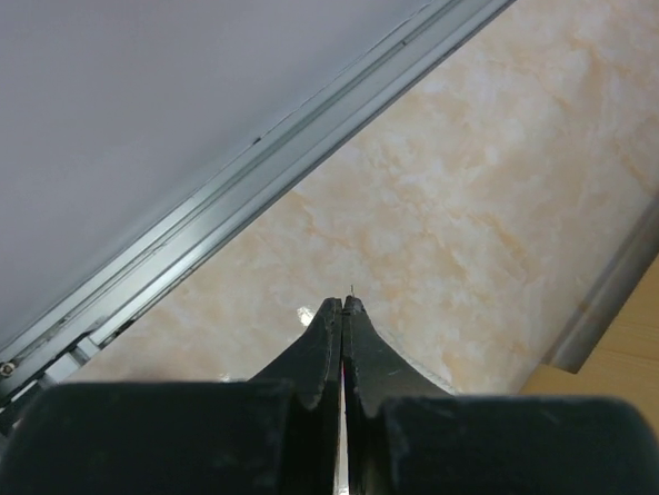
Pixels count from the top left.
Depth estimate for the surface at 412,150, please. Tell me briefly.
Close to 36.3 centimeters.

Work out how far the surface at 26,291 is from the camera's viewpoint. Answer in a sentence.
It's about 29.3 centimeters away.

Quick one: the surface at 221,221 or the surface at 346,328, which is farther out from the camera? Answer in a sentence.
It's the surface at 221,221.

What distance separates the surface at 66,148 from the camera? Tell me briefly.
Around 20.3 centimeters.

